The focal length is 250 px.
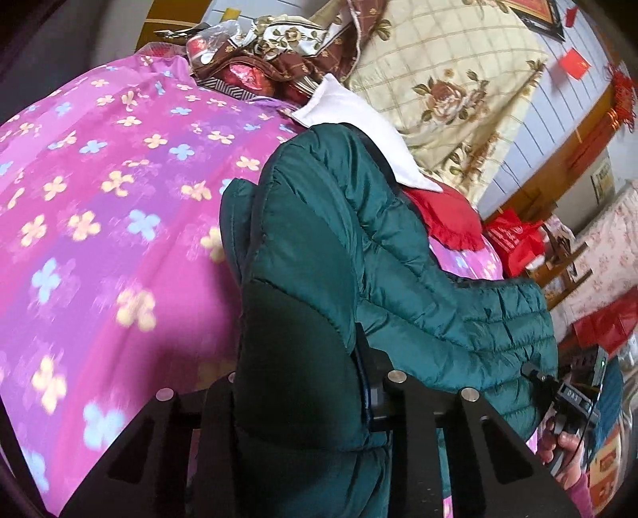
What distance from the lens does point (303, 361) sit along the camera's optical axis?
0.259 feet

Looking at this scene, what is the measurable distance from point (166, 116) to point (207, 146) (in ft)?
0.422

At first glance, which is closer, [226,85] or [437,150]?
[226,85]

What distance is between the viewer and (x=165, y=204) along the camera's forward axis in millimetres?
227

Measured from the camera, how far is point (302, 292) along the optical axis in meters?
0.100

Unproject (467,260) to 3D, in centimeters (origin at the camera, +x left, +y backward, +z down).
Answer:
(-42.0, -60.5, -2.1)

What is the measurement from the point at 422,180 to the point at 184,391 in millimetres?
671

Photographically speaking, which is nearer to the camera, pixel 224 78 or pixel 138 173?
pixel 138 173

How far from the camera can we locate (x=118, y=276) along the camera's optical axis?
6.36 inches

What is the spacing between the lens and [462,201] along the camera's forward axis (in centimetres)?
65.8

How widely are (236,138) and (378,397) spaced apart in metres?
0.433

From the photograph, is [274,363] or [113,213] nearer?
[274,363]

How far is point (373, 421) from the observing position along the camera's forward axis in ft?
0.224

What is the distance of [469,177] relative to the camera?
77.6 cm

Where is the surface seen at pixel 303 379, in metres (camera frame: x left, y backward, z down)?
(0.005, -0.074, 0.036)

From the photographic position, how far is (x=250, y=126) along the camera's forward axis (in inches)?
16.52

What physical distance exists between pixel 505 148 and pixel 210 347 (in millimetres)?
1120

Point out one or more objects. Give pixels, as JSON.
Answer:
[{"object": "pink flowered cover", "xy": [100, 199]}]
